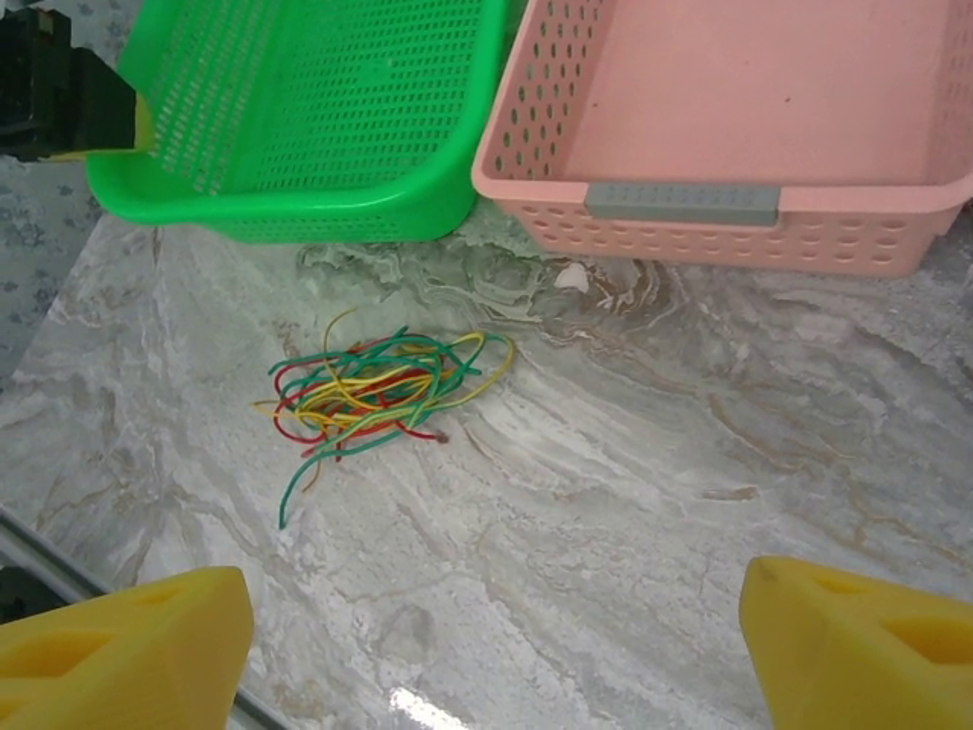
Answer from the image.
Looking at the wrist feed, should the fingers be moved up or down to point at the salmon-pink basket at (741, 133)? up
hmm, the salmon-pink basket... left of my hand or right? right
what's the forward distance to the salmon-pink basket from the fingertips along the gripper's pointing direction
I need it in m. 0.289 metres
